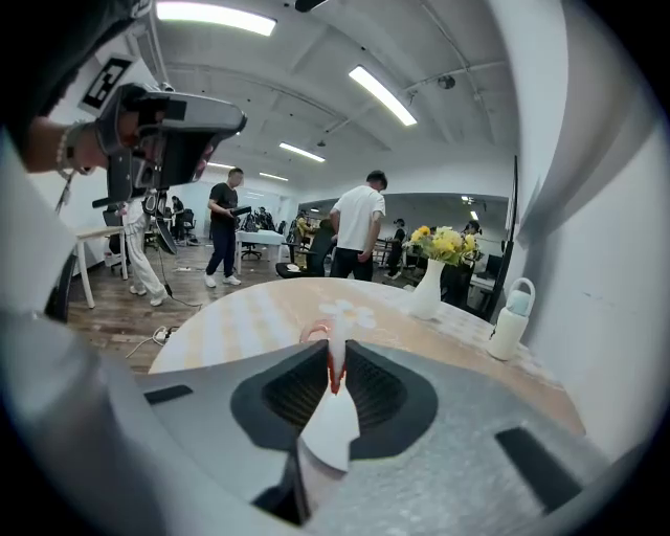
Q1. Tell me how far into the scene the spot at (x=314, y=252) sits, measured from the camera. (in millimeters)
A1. 1712 millimeters.

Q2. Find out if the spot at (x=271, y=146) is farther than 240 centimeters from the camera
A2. Yes.

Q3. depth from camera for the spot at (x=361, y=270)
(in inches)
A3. 58.8 inches.

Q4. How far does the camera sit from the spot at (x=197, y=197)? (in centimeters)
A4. 467.3 centimeters.

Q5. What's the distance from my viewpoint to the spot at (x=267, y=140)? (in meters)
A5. 4.153 meters.

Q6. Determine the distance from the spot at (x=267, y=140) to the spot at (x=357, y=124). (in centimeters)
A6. 325.1 centimeters.

